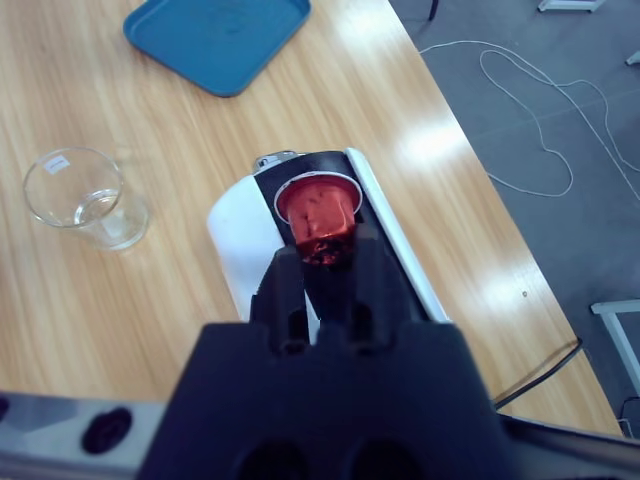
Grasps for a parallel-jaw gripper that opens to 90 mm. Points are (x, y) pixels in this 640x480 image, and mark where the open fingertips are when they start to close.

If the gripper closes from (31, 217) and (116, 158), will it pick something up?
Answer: Yes

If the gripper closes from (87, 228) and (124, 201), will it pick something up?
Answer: No

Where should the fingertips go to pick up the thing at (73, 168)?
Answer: [[38, 230], [124, 163]]

